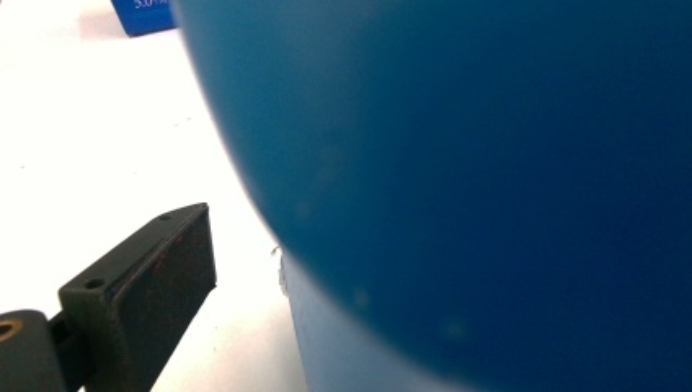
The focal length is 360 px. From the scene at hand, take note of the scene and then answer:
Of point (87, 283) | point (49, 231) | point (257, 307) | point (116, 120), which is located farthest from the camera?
point (116, 120)

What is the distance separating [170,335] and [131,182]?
0.565ft

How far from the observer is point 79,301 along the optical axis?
67mm

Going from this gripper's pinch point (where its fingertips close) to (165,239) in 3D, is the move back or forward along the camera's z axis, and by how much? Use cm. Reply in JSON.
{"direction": "back", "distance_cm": 2.7}

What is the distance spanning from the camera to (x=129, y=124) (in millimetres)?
269

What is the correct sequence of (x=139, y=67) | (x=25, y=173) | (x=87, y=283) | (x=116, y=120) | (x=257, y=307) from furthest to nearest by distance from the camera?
1. (x=139, y=67)
2. (x=116, y=120)
3. (x=25, y=173)
4. (x=257, y=307)
5. (x=87, y=283)

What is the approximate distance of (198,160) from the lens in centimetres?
23.9

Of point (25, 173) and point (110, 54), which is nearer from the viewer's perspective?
point (25, 173)

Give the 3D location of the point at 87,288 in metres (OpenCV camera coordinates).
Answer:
(-0.050, 0.018, 0.069)

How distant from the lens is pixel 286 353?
0.15 metres

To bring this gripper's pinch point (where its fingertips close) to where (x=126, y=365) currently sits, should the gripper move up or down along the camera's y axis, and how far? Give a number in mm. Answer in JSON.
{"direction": "down", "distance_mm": 28}

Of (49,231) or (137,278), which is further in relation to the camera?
(49,231)

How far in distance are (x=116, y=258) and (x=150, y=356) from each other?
2.4 cm

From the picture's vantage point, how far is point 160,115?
0.906 ft

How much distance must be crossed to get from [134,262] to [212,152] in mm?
180

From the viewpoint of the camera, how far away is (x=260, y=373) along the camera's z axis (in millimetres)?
147

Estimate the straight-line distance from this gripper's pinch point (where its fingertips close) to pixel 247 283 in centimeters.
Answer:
9.3

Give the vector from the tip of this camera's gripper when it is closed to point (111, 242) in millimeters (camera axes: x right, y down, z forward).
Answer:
(-137, 19, 81)

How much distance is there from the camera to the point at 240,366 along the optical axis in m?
0.15

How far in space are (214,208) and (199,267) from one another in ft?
0.38

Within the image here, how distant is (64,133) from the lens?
0.862 feet

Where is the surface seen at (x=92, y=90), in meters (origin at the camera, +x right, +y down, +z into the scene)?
(-0.219, -0.091, 0.305)

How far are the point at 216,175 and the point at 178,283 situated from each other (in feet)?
0.49

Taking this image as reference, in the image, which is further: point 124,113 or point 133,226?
point 124,113

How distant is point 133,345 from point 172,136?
21.6 centimetres

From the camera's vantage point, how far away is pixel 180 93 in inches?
11.75

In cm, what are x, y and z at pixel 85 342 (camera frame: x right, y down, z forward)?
(-5.1, 2.9, 6.9)
